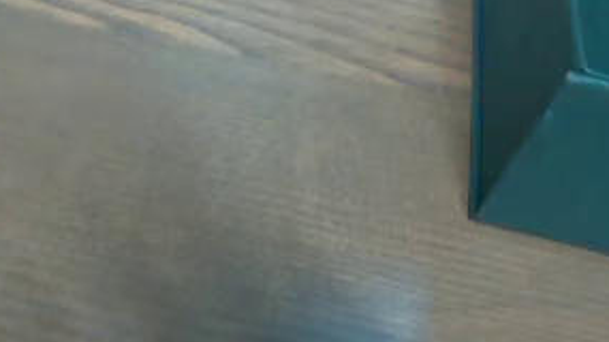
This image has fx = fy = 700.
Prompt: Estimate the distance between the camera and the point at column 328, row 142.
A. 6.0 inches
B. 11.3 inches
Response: B

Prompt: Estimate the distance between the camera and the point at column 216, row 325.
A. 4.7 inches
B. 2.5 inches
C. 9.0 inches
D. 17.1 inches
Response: C

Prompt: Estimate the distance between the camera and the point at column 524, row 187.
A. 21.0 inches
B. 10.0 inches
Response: B

